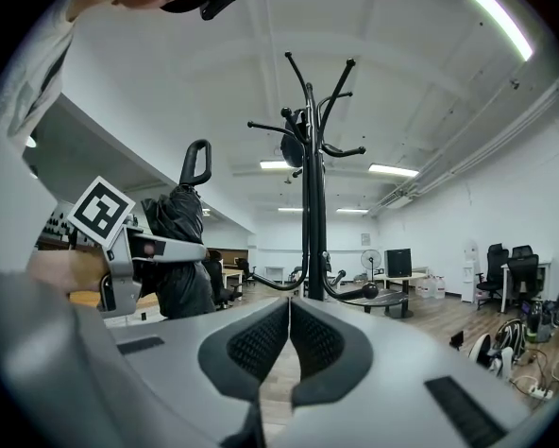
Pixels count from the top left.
Prompt: In the actual world, the point at x=387, y=107 is how far from the point at x=176, y=174, in m? Roughly is fine. Leave out the unit.
Response: 4.1

Prompt: is the point at x=408, y=307 further away than 1 m from cam
(yes/no)
Response: yes

Prompt: From the camera's point of view, is the point at x=176, y=174 more than 1.8 m away? (yes/no)
Response: yes

Prompt: what is distance of the point at x=387, y=107 to the camera
(Unit: m) Roughly is fine. Leave out the unit.
Response: 1.8

Prompt: am i right that the point at x=173, y=267 is further from camera than the point at x=404, y=298
(yes/no)
Response: no

